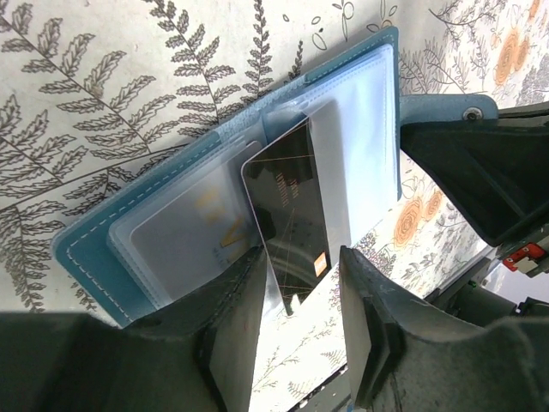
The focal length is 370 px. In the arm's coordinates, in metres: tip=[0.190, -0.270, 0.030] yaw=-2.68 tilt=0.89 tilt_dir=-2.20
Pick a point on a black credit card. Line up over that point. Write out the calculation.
Black credit card: pixel (280, 171)
Where the gripper would land: (288, 248)
Offset right in the image ≈ -0.002 m
Offset up in the image ≈ 0.036 m
Image right, in the arm's axes = (cos(yaw), sin(yaw)) = (cos(-2.68), sin(-2.68)) = (-0.895, -0.445)
Image up, in the arm's axes = (-sin(yaw), cos(yaw)) = (0.445, -0.895)
Move = offset right * image right + offset up * image up = -0.002 * (-0.895, -0.445) + 0.036 * (0.445, -0.895) = (0.018, -0.031) m
New position = tip + move = (0.190, -0.270) + (0.018, -0.031) = (0.208, -0.301) m
Distance to move = sqrt(0.018^2 + (-0.031)^2) = 0.036 m
Already lined up (within 0.02 m)? 0.036 >= 0.02, so no
